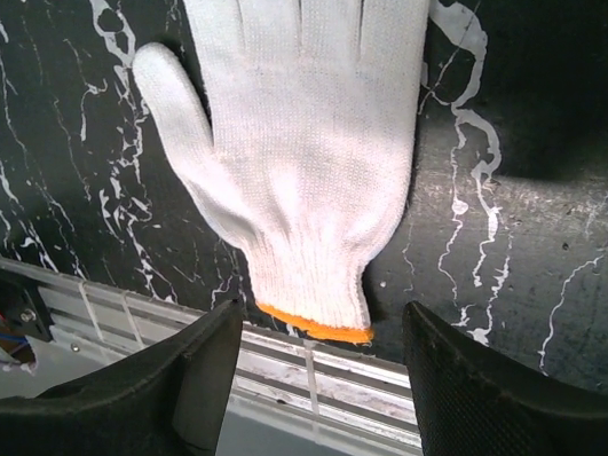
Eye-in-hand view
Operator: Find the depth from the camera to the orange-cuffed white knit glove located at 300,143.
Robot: 21.0 cm.
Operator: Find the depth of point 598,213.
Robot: 16.6 cm.
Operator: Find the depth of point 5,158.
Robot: 34.0 cm.
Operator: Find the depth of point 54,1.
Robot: 24.8 cm.
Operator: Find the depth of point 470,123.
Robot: 17.5 cm.
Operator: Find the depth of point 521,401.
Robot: 6.3 cm.
